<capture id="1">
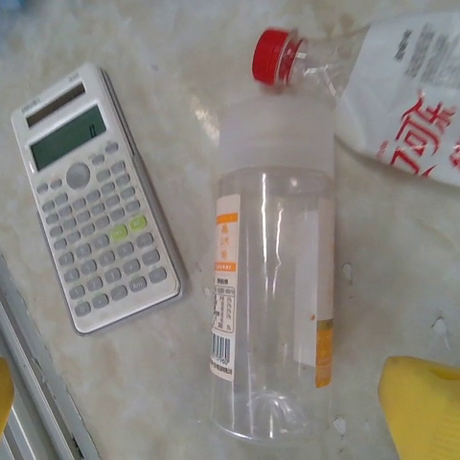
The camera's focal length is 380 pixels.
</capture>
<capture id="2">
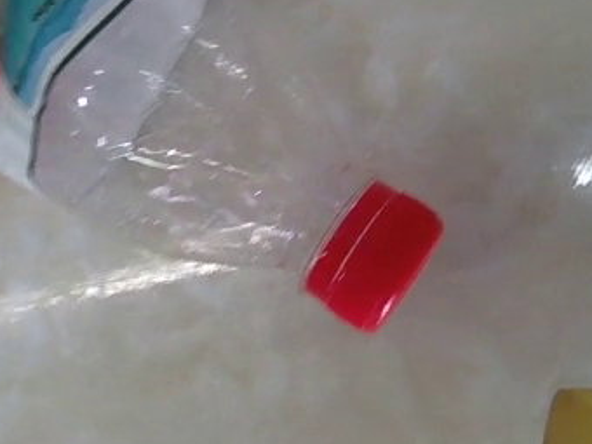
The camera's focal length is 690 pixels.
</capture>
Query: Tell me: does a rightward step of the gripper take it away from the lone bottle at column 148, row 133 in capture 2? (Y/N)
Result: Y
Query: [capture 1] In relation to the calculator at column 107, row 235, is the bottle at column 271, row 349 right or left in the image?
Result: Right
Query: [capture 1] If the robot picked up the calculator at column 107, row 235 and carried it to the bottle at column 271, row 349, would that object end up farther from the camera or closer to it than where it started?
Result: Closer
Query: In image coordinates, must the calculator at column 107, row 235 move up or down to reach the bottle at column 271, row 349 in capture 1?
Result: Down
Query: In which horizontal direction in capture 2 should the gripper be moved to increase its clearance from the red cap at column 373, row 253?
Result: Left
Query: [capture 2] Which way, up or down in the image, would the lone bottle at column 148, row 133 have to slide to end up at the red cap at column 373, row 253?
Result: Down
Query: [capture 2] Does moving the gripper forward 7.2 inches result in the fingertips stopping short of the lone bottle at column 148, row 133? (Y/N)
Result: N
